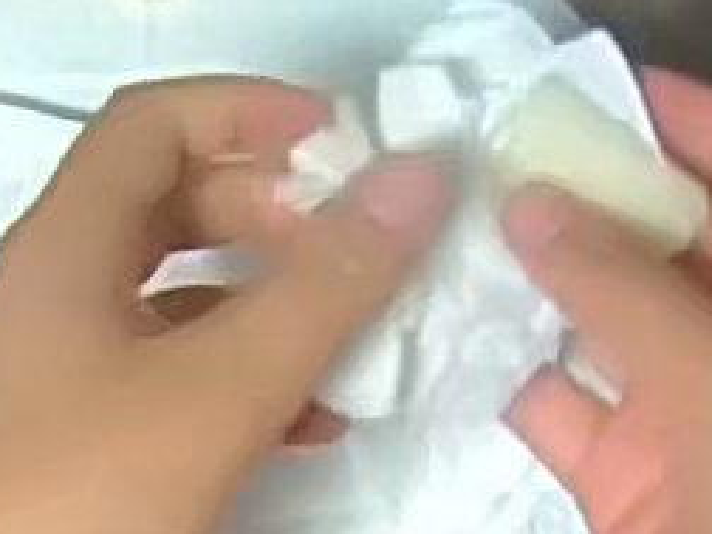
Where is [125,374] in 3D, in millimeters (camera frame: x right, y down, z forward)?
(-40, 19, 321)

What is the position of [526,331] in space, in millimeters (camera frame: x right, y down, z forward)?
(34, 13, 371)

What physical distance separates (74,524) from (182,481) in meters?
0.021

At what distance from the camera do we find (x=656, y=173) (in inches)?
14.48

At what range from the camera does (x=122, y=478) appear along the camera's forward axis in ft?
1.015

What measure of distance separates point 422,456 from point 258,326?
0.565ft

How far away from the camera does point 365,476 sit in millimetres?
489

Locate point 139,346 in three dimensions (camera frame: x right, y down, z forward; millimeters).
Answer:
(-38, 14, 324)

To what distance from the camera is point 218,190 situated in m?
0.387

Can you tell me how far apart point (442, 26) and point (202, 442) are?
0.376ft

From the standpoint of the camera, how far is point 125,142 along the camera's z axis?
14.02 inches

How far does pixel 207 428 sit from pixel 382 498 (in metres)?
0.177

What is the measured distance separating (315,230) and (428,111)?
0.047m

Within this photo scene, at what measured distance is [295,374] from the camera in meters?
0.323

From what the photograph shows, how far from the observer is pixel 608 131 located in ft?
1.210

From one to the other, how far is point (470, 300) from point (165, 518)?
89 millimetres

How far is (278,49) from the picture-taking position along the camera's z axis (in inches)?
20.26

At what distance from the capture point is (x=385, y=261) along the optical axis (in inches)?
13.03
